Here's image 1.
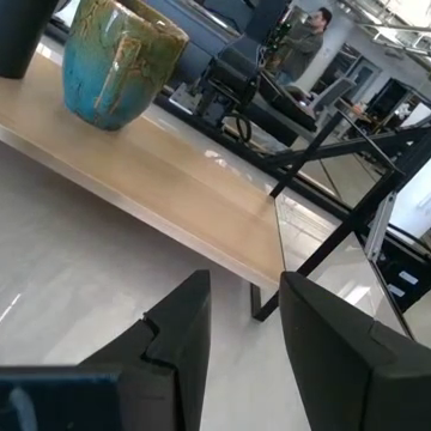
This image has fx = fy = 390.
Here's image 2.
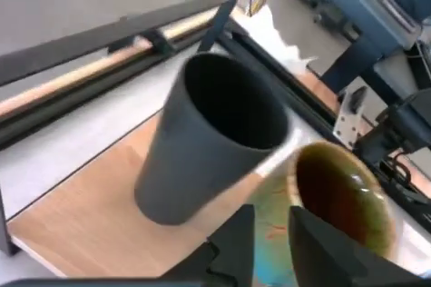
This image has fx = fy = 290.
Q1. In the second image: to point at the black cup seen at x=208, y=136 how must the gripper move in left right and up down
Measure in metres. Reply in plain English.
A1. Go 0.031 m to the left and 0.015 m up.

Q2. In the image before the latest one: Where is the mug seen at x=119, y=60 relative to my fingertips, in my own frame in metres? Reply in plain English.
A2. 0.090 m to the left, 0.070 m up and 0.260 m forward to get there.

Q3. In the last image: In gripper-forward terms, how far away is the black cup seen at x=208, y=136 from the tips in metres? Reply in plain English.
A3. Around 0.064 m to go.

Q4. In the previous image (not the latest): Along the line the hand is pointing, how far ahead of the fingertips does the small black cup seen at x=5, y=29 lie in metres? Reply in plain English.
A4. 0.279 m in the pointing direction.

